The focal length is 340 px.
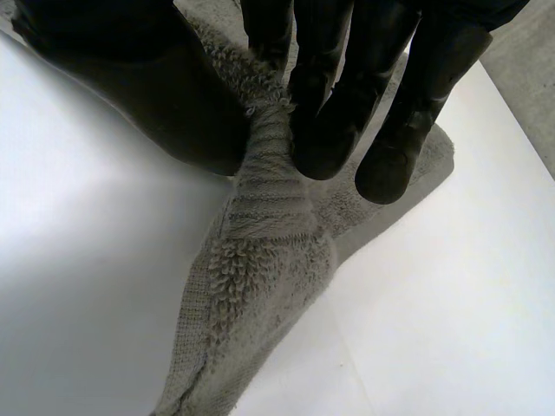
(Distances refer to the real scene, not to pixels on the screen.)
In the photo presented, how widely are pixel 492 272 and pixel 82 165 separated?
373mm

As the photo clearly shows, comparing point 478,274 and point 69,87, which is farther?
point 478,274

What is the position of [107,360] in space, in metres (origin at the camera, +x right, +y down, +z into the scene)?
(-0.076, 0.071, 0.154)

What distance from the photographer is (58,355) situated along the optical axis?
14.7 centimetres

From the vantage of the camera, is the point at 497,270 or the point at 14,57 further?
the point at 497,270

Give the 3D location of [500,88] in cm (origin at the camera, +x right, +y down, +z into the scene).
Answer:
(39.4, -20.3, 58.8)

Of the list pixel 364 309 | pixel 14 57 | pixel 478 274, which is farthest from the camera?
pixel 478 274

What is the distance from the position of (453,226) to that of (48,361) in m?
0.34

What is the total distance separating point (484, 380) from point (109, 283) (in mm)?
292

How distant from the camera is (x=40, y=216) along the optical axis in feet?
0.54

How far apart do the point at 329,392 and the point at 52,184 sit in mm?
192

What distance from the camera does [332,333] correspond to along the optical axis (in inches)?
8.61

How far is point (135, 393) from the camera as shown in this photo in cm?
15.5

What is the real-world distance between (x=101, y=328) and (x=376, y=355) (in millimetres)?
172

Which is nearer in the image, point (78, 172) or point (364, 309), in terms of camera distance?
point (78, 172)

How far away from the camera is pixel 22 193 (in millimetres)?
163

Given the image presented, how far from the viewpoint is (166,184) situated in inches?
7.97

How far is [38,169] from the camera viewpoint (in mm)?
171

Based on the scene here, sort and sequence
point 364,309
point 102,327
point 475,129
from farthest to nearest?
1. point 475,129
2. point 364,309
3. point 102,327

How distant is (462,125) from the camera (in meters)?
0.46

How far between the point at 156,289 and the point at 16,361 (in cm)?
6.2

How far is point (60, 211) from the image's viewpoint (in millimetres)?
168

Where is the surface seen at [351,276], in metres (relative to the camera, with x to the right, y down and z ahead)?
(0.056, 0.052, 0.246)
